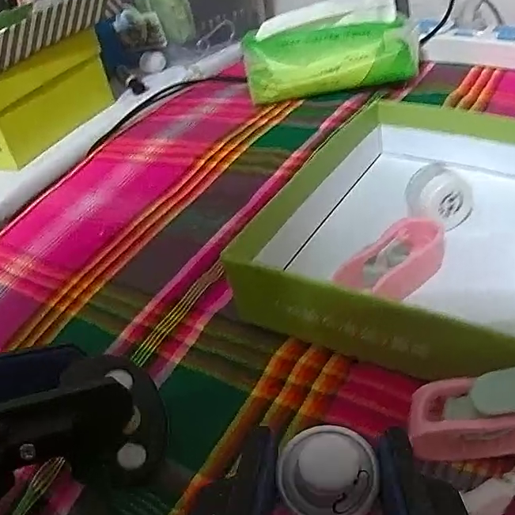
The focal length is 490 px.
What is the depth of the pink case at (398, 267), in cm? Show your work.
Physical size ≈ 2.5 cm
Edge pixels: (376, 240), (416, 289)
Size in pixels = √((416 − 376)² + (289 − 240)²) = 63 px
Distance = focal length × physical size / size in pixels = 490 × 2.5 / 63 = 19.4 cm
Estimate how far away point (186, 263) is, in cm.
23.6
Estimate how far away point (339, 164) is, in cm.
23.4
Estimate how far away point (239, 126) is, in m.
0.34
